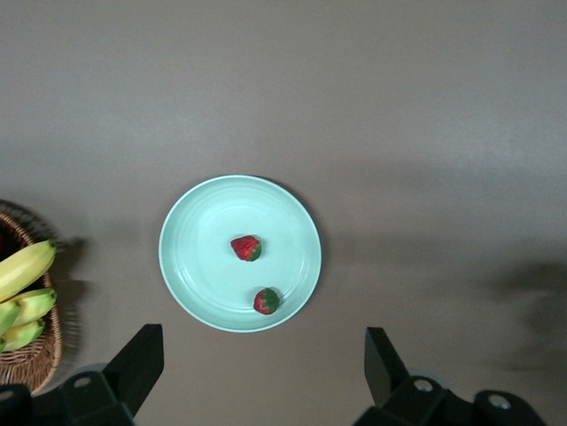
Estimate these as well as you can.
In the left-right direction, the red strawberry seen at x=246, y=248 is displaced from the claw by 0.04 m left.
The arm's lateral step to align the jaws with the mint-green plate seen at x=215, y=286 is 0.08 m left.
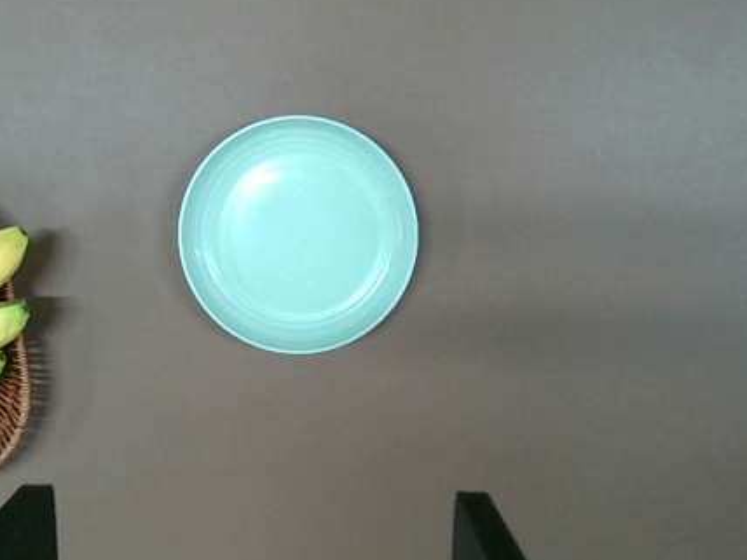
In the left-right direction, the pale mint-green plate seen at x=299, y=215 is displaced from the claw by 0.01 m right.
